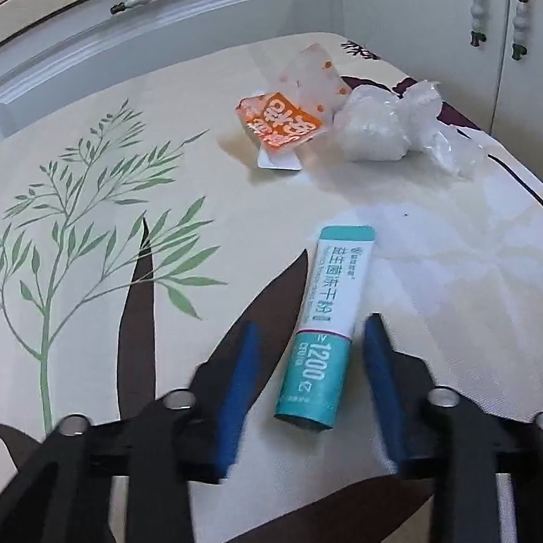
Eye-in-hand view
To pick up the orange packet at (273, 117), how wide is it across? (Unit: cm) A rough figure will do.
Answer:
3 centimeters wide.
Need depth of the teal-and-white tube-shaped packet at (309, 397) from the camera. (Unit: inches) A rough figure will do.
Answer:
Maybe 4 inches.
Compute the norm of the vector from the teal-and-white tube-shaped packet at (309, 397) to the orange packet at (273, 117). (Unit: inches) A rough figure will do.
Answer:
approx 6 inches
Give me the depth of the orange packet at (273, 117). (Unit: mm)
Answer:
Maybe 203 millimeters.
